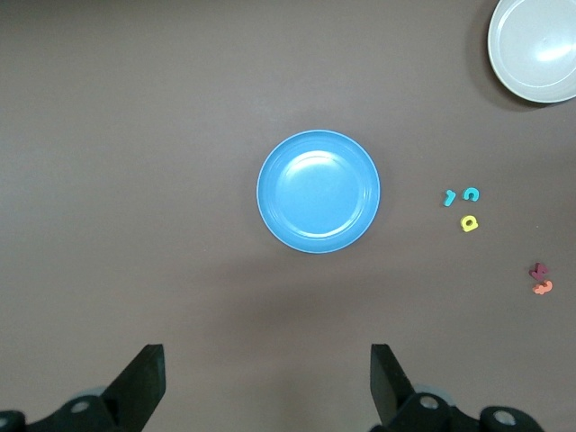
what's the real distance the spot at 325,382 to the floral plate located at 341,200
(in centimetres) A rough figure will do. not in frame
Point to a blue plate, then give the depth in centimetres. 319,191, 57 centimetres
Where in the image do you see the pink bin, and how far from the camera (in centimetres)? not visible
